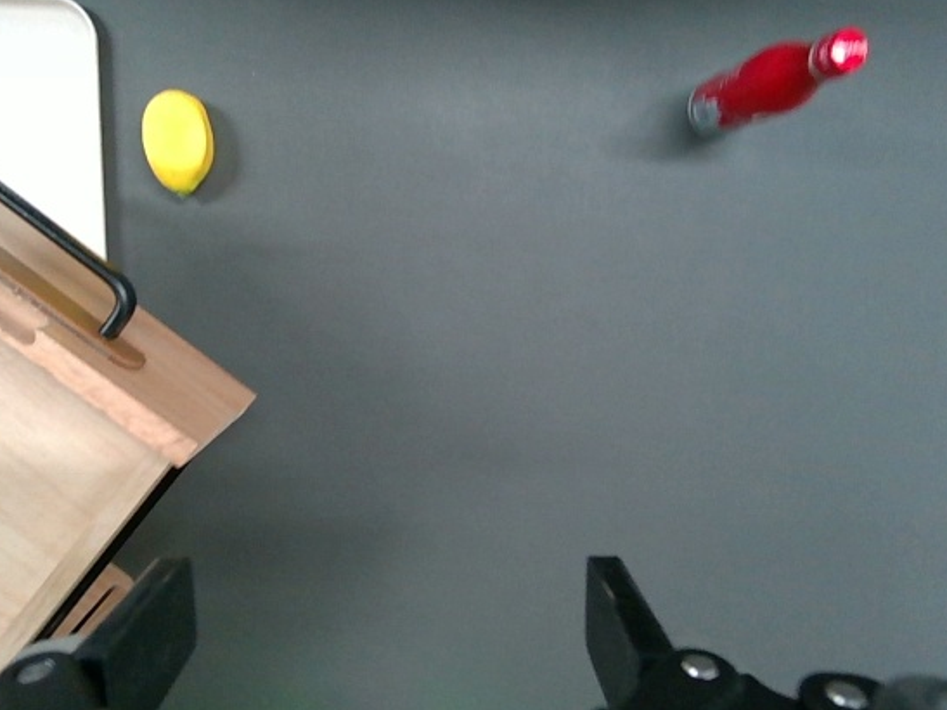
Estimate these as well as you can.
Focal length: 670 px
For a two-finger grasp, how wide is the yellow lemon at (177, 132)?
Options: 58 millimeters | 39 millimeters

58 millimeters

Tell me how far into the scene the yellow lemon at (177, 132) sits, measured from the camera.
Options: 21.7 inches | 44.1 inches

21.7 inches

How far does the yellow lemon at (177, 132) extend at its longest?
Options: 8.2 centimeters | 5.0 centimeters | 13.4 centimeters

8.2 centimeters

